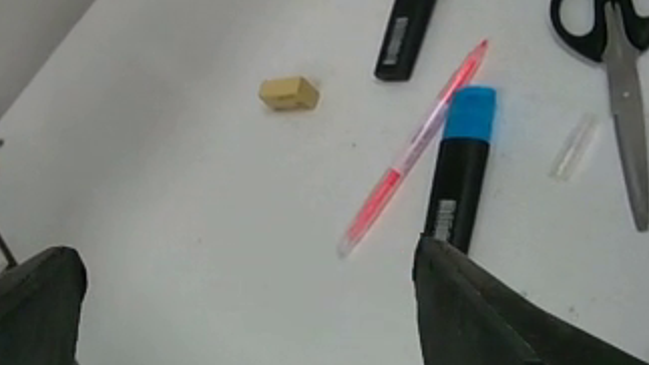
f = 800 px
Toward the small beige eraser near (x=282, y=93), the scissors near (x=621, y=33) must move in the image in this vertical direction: down.
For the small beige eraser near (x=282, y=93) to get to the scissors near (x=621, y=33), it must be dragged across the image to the right.
